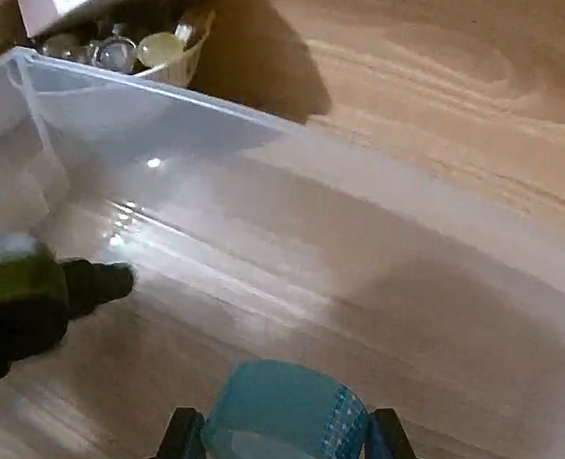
The distance from the camera to the point at 152,66 comes out to 211 millimeters.
When the point at 389,116 and the point at 150,344 are compared by distance to the camera, the closer is the point at 150,344.
The point at 516,18 is at a depth of 193 millimeters.
The camera is separated from the point at 477,366 by 168 millimeters.
Seen from the camera, the point at 67,153 lies at a depth of 210 millimeters.
In the real scene, the point at 152,66 and the point at 516,18 are separated by 169 millimeters, point to point.
From the lens, the point at 14,405 is about 155 millimeters away.
